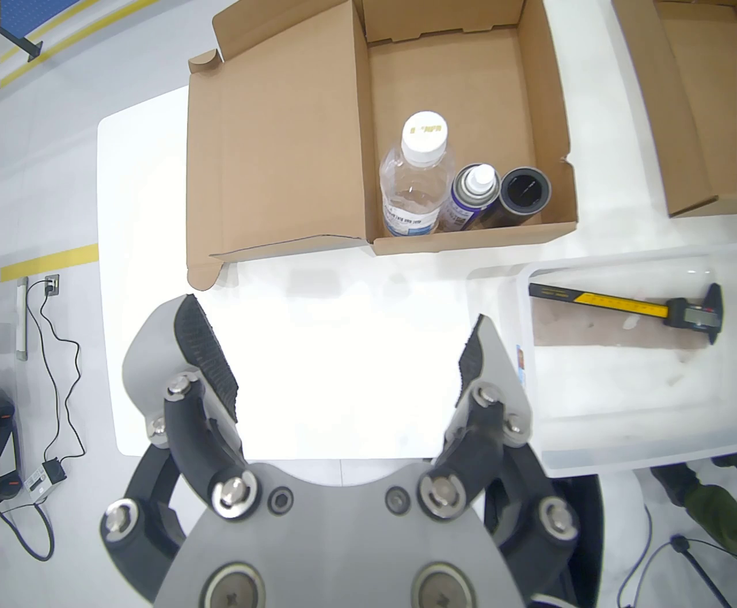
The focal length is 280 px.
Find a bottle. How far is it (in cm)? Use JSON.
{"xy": [416, 171], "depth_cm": 21.1}
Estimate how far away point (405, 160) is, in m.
0.21
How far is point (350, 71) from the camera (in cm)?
31.1
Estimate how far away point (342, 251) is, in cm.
37.8
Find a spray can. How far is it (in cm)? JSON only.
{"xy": [474, 190], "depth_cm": 24.8}
